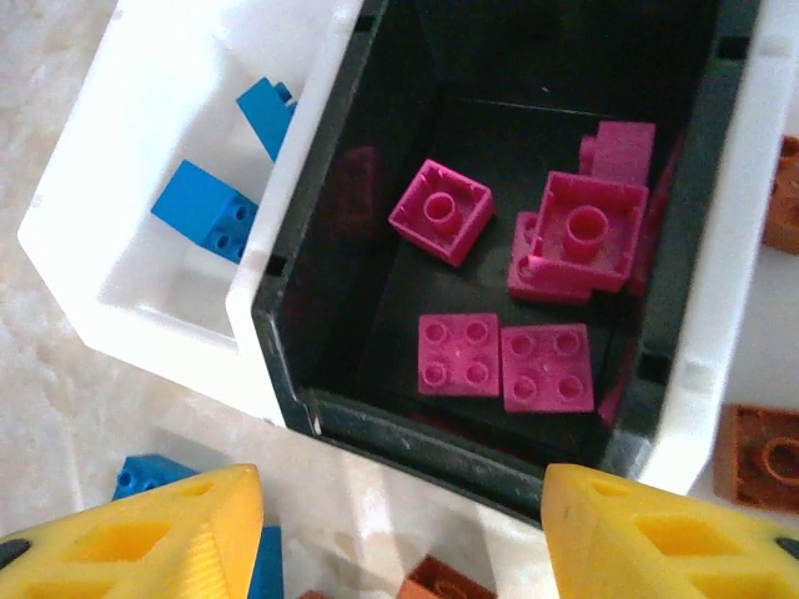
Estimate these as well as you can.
- Quick one: tapping the pink lego at [445, 209] to move it nearer the blue lego at [201, 206]. right or left side, as seen in the image?
= right
- If this image were projected onto a thin translucent screen, which side of the blue lego at [201, 206] would the magenta brick at [547, 377] seem to be on, left or right, to someone standing behind the screen?
= left
